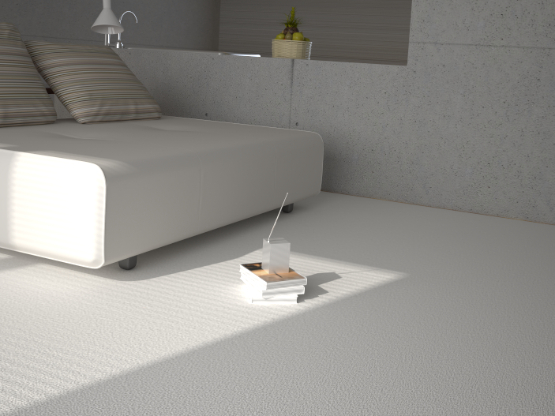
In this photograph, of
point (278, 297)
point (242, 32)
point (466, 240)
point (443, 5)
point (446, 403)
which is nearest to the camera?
point (446, 403)

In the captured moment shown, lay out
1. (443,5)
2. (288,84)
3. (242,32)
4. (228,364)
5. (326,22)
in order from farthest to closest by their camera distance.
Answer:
(242,32) → (326,22) → (288,84) → (443,5) → (228,364)

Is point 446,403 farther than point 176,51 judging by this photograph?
No

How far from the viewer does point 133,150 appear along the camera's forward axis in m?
3.36

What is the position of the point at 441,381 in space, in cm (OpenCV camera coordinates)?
(53, 55, 227)

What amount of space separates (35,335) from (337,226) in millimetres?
2199

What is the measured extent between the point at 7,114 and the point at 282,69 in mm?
2234

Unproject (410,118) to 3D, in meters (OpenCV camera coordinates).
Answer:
(0.98, -0.65, 5.04)

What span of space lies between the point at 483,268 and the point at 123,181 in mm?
1836

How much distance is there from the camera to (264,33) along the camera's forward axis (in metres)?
10.1

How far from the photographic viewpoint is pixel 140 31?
350 inches

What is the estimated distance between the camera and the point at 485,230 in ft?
14.4

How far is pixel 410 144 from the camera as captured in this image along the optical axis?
5070mm

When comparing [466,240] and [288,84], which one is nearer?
[466,240]

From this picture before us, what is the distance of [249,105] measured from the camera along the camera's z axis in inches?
223

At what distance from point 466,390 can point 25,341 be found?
1.45m

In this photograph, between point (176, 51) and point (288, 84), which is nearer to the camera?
point (288, 84)

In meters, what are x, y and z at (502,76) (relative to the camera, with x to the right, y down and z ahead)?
(1.55, -0.90, 4.67)

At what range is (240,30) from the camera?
10252 mm

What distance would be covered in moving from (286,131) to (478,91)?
54.3 inches

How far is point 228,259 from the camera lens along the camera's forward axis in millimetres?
3503

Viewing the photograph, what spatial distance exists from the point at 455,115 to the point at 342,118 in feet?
2.88

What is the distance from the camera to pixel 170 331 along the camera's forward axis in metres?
2.58
